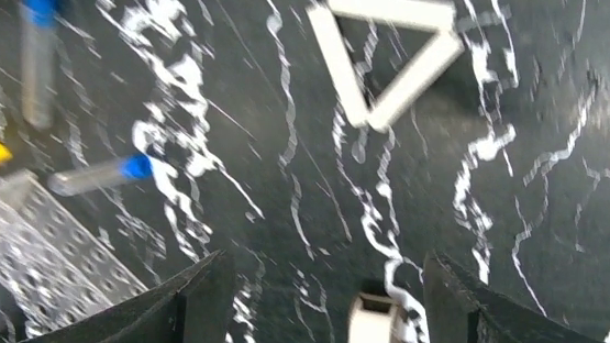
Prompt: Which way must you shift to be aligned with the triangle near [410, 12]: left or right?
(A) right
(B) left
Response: (A)

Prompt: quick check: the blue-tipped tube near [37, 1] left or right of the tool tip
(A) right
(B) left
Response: (B)

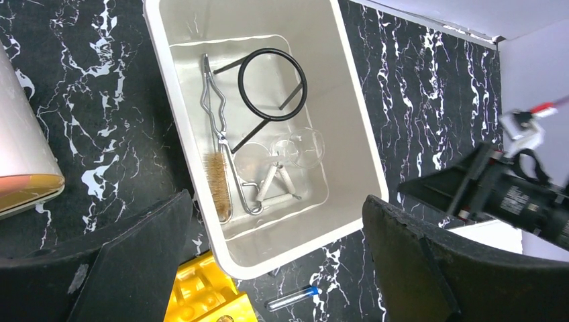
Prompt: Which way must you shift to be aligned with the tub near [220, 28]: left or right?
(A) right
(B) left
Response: (B)

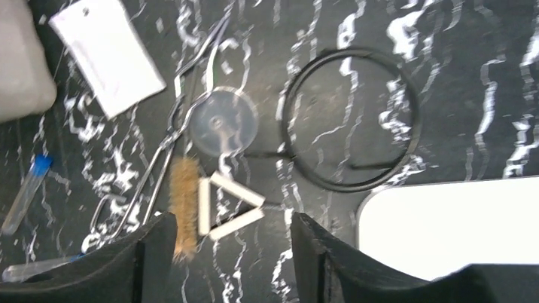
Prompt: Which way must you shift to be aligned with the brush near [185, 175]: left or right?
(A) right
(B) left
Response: (B)

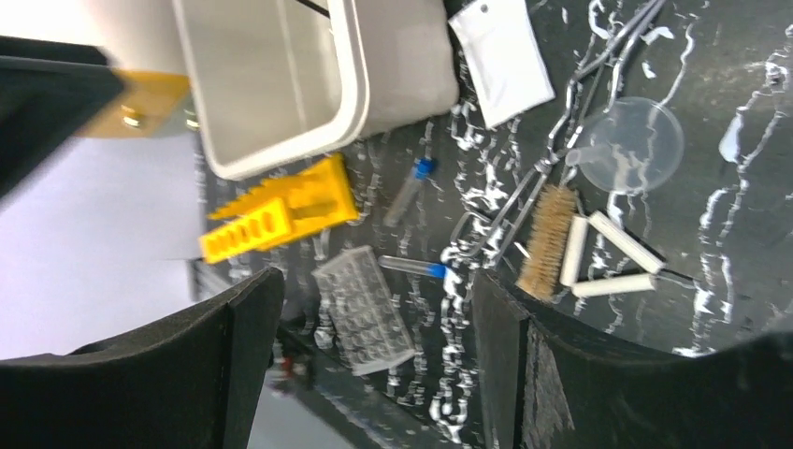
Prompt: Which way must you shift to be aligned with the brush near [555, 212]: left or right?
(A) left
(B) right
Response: (B)

